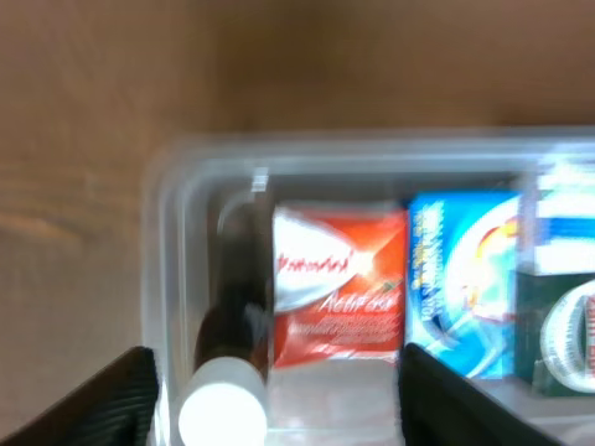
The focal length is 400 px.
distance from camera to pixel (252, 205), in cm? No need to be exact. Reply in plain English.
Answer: Pixel (252, 205) has a depth from the camera of 24cm.
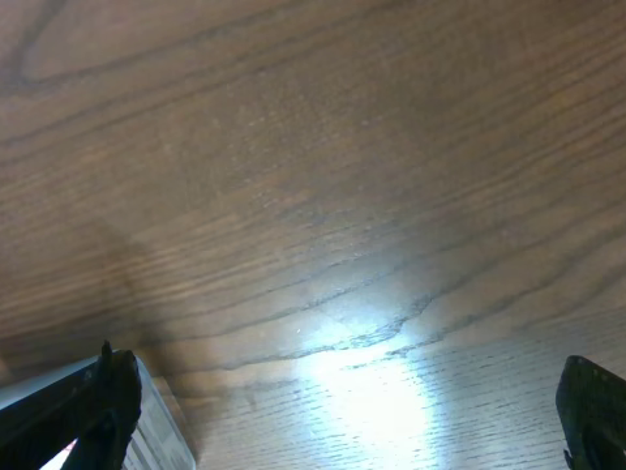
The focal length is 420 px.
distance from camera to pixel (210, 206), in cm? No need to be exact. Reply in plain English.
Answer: Pixel (210, 206) has a depth from the camera of 27cm.
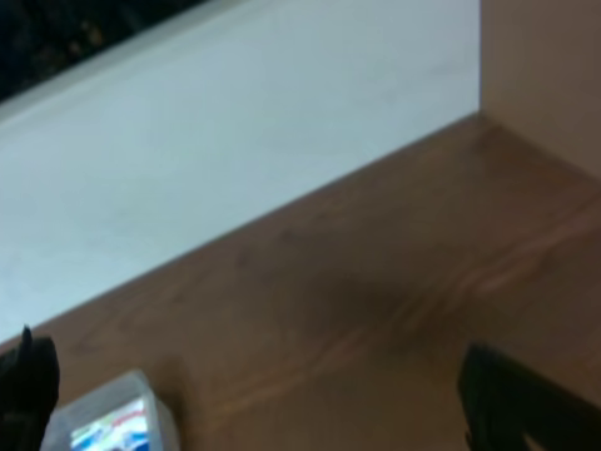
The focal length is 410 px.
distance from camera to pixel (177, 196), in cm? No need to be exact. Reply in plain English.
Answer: Pixel (177, 196) has a depth from the camera of 71cm.
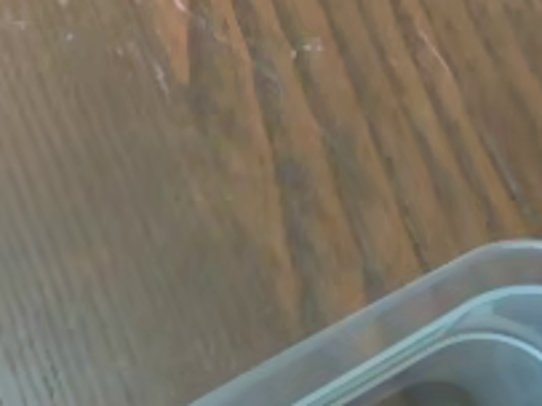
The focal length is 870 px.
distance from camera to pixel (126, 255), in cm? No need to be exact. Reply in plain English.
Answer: Pixel (126, 255) has a depth from the camera of 23cm.
